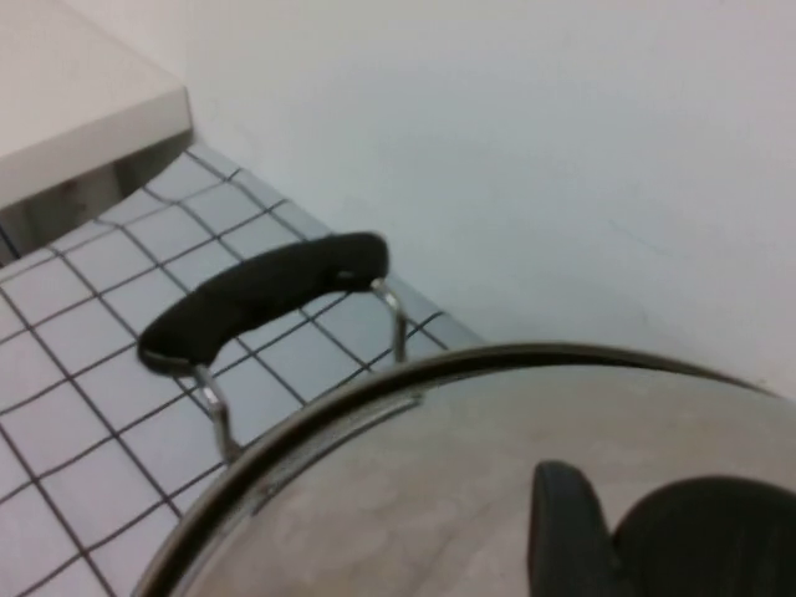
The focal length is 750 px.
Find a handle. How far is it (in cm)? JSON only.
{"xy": [275, 282], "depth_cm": 21.7}
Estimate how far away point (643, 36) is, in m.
0.267
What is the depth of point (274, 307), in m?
0.216
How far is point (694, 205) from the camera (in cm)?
28.5
